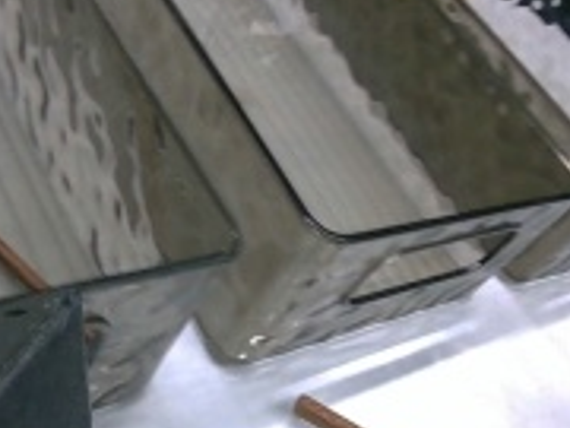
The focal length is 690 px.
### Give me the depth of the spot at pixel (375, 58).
Approximately 382mm

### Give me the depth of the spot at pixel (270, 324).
Approximately 222mm

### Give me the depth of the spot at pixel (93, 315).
Approximately 155mm

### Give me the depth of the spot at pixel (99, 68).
Approximately 217mm

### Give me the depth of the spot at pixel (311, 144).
Approximately 349mm

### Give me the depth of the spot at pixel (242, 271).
Approximately 217mm

